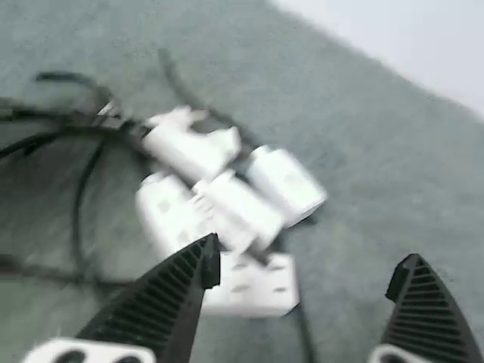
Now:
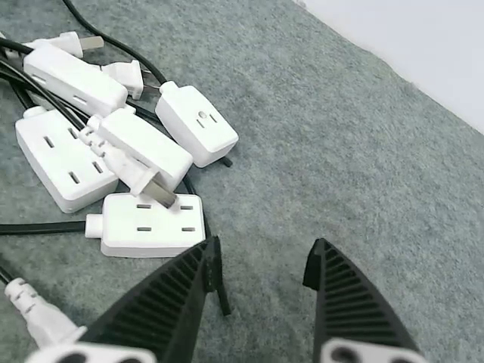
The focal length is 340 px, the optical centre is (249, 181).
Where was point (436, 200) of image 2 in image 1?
out of view
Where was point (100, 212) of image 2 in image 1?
hidden
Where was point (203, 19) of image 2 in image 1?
[288, 84]
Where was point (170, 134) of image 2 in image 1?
[264, 195]
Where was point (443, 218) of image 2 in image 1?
out of view
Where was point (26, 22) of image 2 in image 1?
[144, 100]
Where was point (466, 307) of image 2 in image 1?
out of view
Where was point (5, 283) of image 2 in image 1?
hidden
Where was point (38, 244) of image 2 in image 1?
hidden
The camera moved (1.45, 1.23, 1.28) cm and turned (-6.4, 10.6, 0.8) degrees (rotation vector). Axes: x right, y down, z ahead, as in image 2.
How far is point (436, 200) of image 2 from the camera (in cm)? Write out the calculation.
In image 1: out of view, so can't triangulate
Depth ~ 30.4 cm
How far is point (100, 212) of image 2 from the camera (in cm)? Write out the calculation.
In image 1: hidden, so can't triangulate
Depth ~ 17.2 cm
